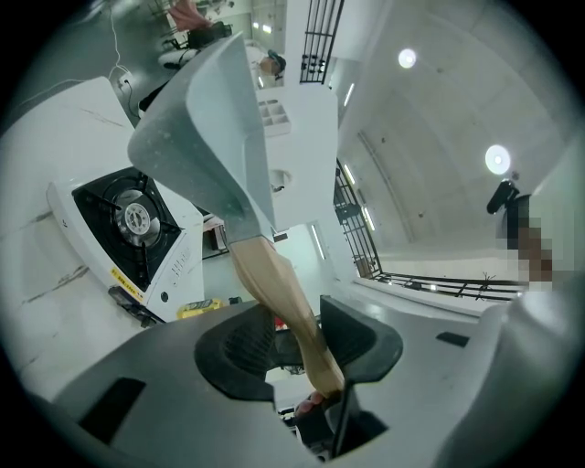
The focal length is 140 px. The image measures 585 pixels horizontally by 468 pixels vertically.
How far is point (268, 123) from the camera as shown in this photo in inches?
88.43

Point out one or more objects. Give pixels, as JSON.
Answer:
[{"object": "handle", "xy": [273, 281]}]

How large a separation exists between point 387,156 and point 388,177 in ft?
2.972

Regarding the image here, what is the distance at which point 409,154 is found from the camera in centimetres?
370.5

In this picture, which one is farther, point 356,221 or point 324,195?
point 356,221

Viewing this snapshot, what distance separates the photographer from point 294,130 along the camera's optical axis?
2.520m

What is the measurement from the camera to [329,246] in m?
4.104

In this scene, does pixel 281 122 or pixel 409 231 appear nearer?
pixel 281 122

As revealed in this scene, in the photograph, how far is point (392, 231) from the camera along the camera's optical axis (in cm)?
570.7

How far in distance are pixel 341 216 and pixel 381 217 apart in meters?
3.470

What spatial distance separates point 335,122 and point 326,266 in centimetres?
437.2

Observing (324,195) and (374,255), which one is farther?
(374,255)

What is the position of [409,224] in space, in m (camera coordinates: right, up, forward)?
(4.662, 0.336, 4.655)

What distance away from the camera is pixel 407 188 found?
4369 millimetres

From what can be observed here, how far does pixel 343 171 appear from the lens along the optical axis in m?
4.548

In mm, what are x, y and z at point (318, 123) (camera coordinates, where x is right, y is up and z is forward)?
(535, 2456, 2623)

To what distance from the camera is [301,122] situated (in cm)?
257.7

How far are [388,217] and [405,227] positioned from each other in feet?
3.237
